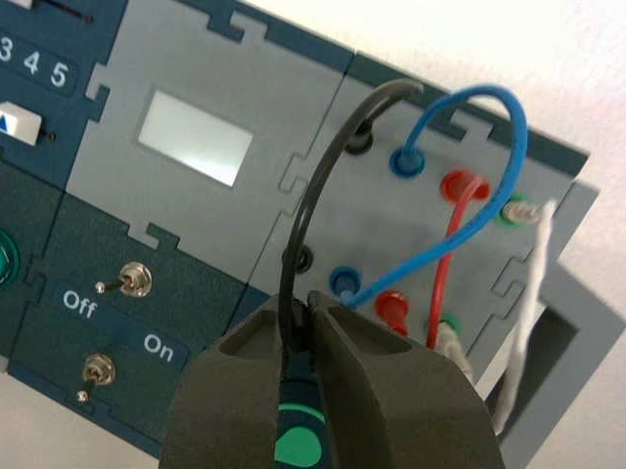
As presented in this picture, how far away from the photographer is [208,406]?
6.9 centimetres

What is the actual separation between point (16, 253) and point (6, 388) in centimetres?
19.0

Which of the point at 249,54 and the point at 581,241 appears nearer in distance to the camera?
the point at 249,54

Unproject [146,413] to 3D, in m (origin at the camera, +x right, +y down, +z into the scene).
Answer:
(-0.085, 0.091, 0.202)

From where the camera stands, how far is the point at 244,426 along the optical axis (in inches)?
2.68

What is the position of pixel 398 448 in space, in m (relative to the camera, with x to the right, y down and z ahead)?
(0.014, 0.036, 0.071)

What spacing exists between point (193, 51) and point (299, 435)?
16.9 cm

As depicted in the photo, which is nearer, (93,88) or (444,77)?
(93,88)

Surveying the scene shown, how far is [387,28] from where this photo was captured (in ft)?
0.80

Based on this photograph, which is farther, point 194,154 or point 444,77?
point 444,77

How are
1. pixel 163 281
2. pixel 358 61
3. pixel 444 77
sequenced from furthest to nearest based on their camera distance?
pixel 444 77 → pixel 163 281 → pixel 358 61

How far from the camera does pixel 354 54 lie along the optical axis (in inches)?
6.65

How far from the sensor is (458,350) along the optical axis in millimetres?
161

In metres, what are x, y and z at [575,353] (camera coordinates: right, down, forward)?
(0.107, 0.049, 0.181)

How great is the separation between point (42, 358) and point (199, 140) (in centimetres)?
14.2

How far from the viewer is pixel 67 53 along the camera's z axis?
176mm

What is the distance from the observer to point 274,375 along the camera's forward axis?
79 mm

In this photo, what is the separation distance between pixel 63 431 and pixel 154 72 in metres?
0.29

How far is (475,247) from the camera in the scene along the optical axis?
17.7 centimetres

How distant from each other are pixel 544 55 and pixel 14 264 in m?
0.30

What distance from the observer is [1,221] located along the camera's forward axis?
19.1 centimetres

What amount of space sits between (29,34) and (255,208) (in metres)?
0.13

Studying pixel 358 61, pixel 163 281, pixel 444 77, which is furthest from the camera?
pixel 444 77
